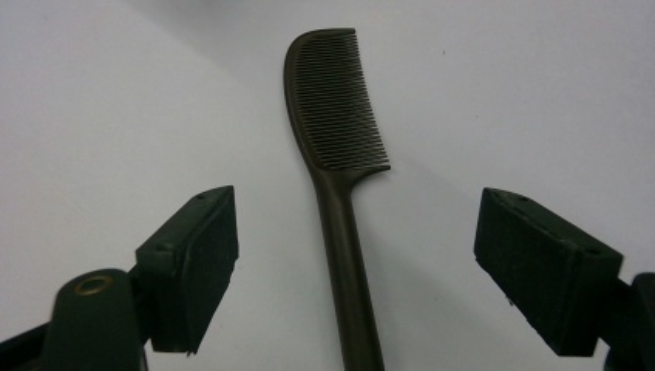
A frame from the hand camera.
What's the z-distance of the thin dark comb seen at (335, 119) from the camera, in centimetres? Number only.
20.2

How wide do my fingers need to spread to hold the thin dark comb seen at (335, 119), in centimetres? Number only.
4.7

